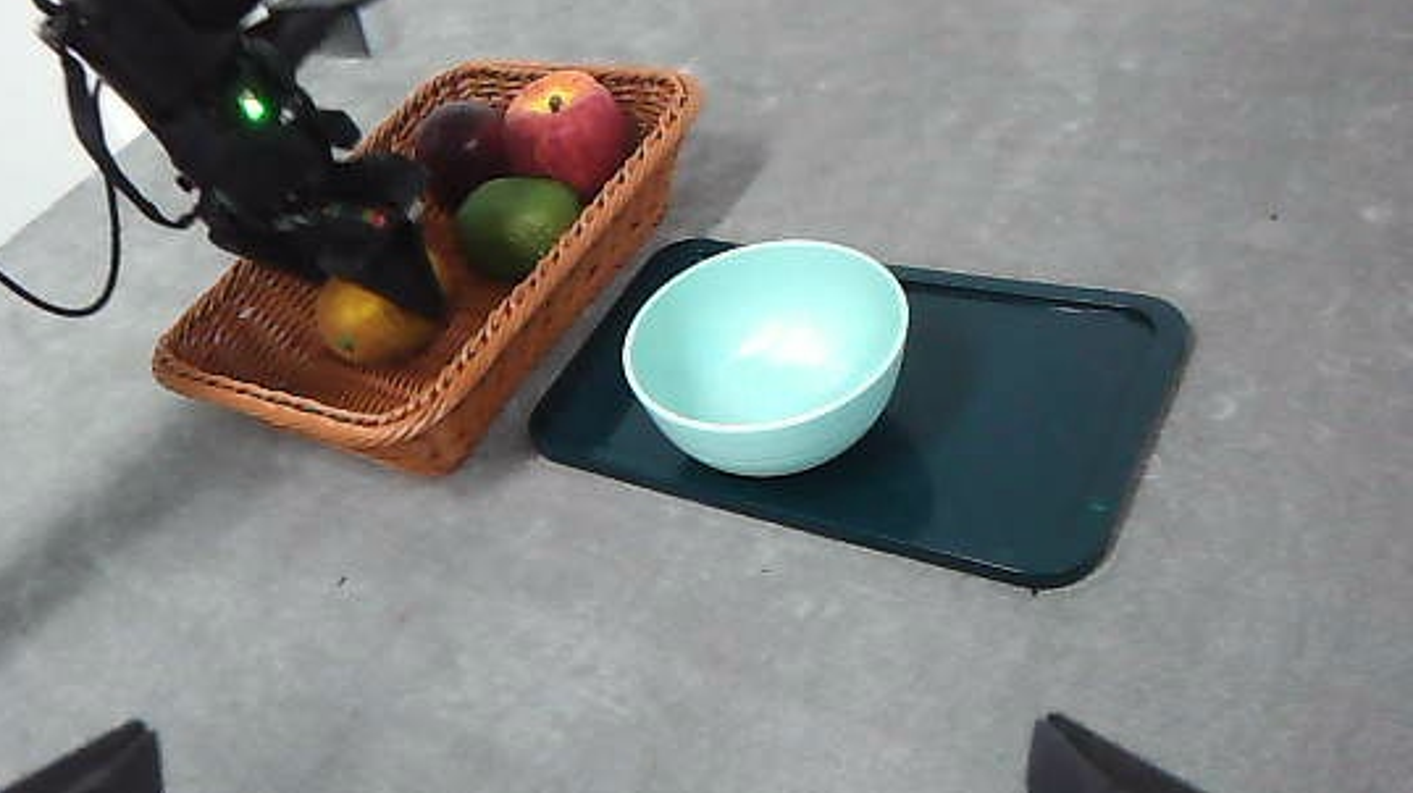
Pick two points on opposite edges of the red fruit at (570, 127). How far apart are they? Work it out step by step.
Real size ≈ 6.2 cm
Endpoints: (528, 175), (605, 88)
Size in pixels = sqrt((605 - 528)^2 + (175 - 88)^2) = 116 px
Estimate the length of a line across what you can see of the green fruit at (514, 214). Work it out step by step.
Real size ≈ 6.0 cm
Endpoints: (471, 264), (546, 180)
Size in pixels = sqrt((546 - 471)^2 + (264 - 180)^2) = 113 px
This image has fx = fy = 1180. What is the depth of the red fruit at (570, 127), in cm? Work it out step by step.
Depth = focal length * real size / size in pixels = 1180 * 6.2 / 116 = 63.1 cm
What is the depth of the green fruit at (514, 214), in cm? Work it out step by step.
Depth = focal length * real size / size in pixels = 1180 * 6.0 / 113 = 62.7 cm
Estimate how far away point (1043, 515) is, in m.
0.462
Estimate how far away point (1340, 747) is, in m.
0.378
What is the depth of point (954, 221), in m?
0.603
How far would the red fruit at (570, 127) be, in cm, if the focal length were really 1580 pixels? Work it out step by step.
Depth = focal length * real size / size in pixels = 1580 * 6.2 / 116 = 84.4 cm
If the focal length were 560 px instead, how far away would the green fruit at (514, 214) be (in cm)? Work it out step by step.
Depth = focal length * real size / size in pixels = 560 * 6.0 / 113 = 29.7 cm
